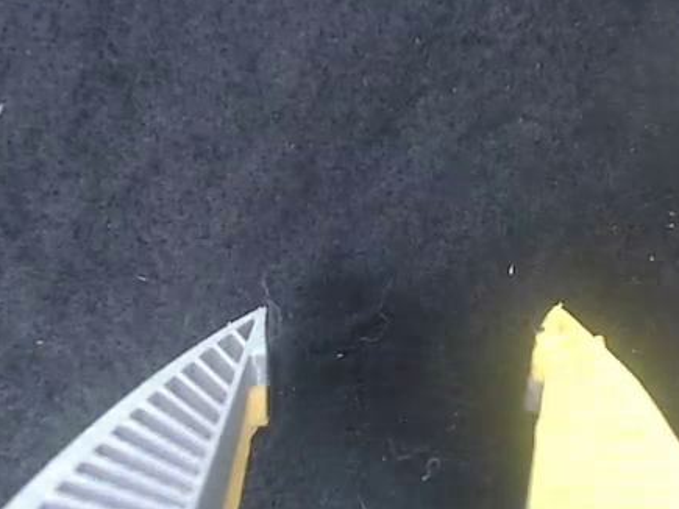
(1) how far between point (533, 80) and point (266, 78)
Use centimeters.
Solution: 4.9 cm.
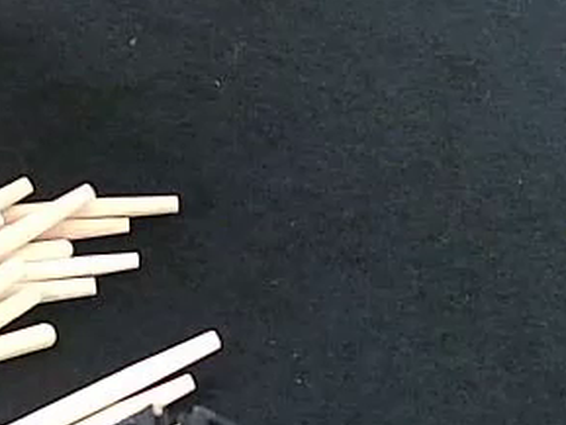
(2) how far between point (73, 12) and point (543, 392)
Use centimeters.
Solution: 16.8 cm.
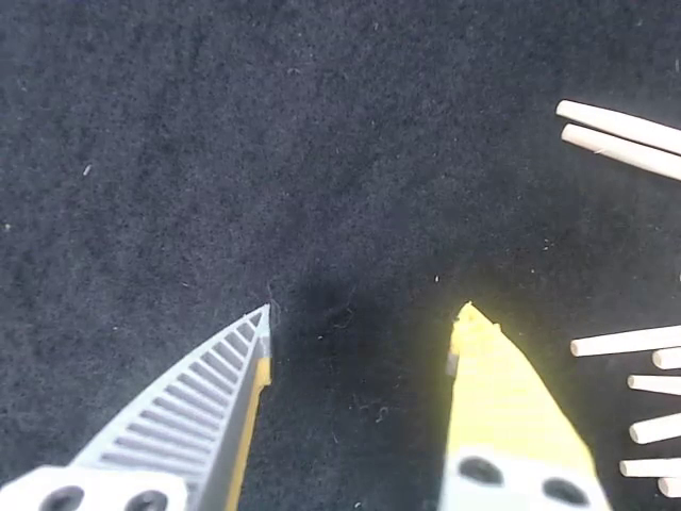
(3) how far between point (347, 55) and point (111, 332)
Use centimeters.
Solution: 9.7 cm.
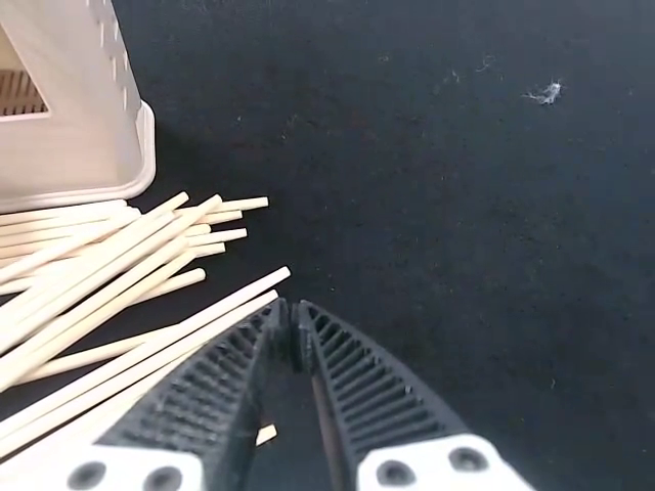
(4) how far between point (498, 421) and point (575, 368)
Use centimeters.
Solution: 4.3 cm.
